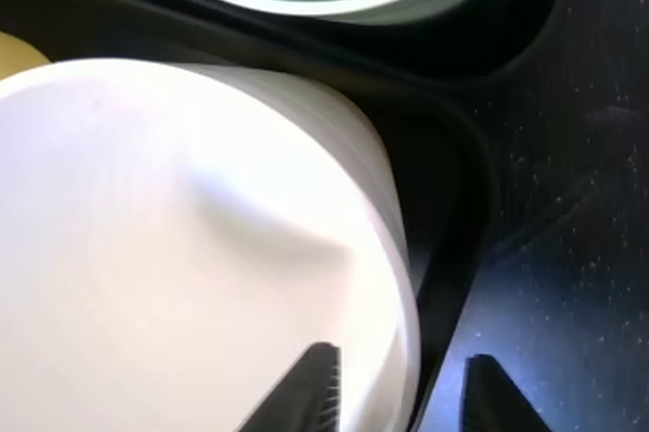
[INFO] measured fingertip distance to the white cup near [141, 234]: 7.0 centimetres
[INFO] measured fingertip distance to the black tray near [456, 46]: 9.0 centimetres
